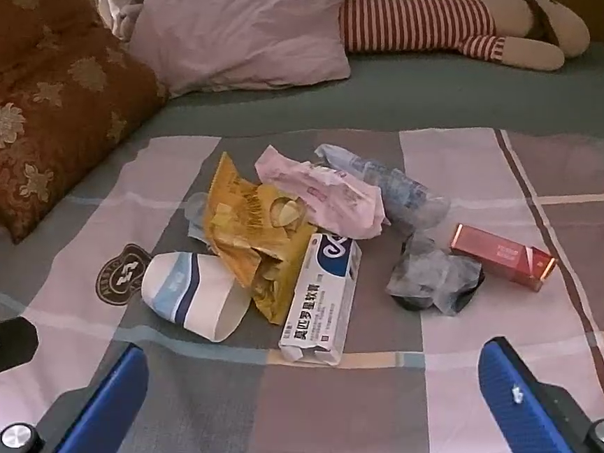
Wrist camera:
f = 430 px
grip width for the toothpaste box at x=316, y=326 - 4.9 centimetres
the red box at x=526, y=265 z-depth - 32.2 centimetres
